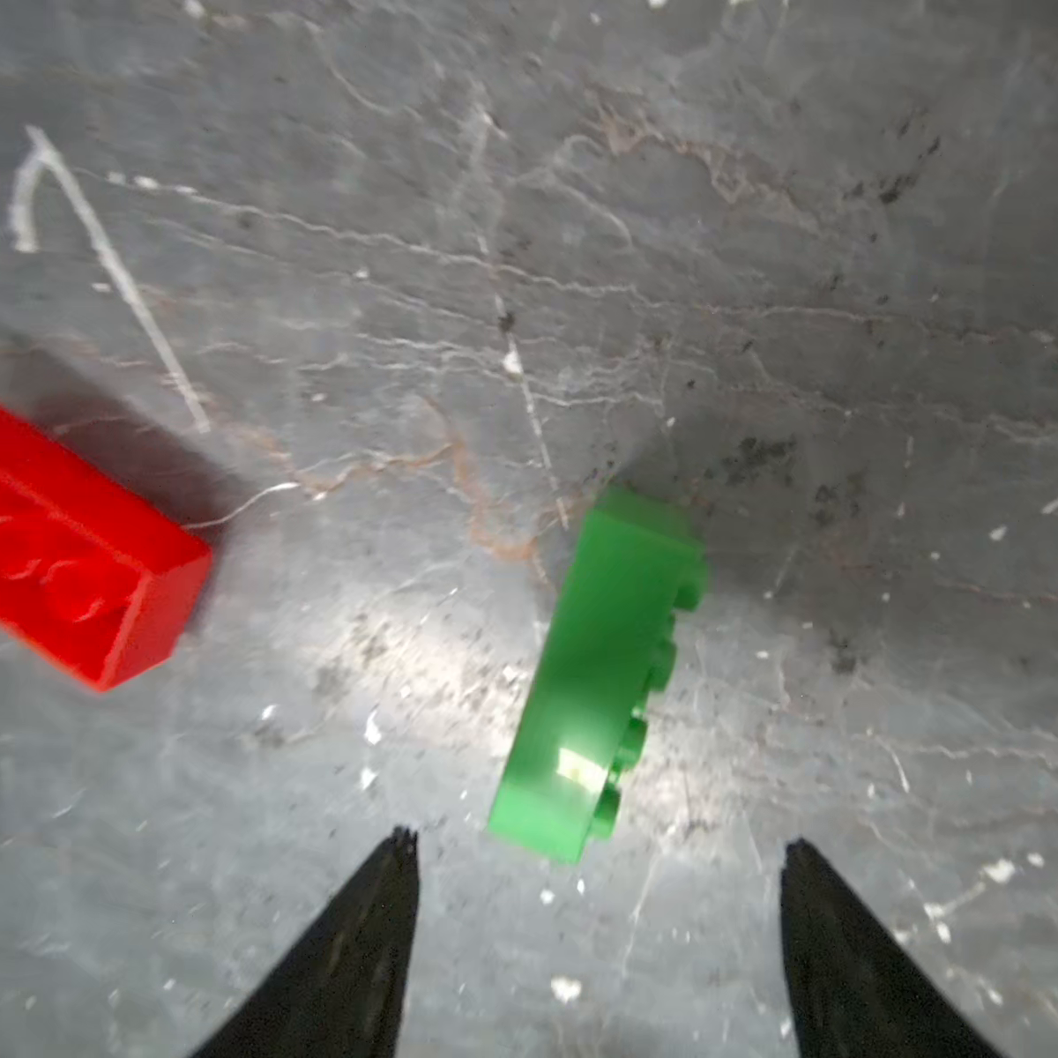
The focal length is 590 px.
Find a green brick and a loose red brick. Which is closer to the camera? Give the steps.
Green brick: at (606, 659), depth ~ 10.7 cm
Loose red brick: at (33, 541), depth ~ 12.8 cm
Compare the depths: 10.7 < 12.8
Closer to the camera: green brick
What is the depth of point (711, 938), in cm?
15.1
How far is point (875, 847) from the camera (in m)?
0.141
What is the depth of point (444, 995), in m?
0.165
